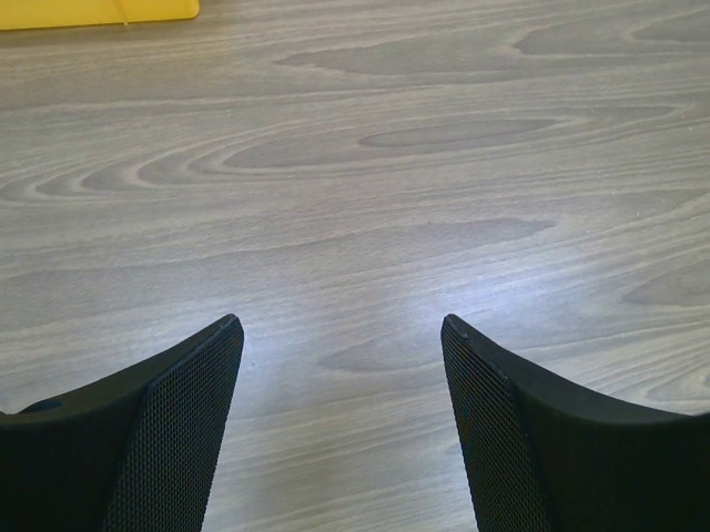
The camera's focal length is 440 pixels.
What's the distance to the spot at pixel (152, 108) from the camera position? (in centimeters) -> 30.0 centimeters.
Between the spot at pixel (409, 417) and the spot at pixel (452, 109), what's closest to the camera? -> The spot at pixel (409, 417).
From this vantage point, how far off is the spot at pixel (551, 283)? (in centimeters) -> 29.9 centimeters.
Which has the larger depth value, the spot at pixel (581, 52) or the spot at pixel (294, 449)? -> The spot at pixel (581, 52).
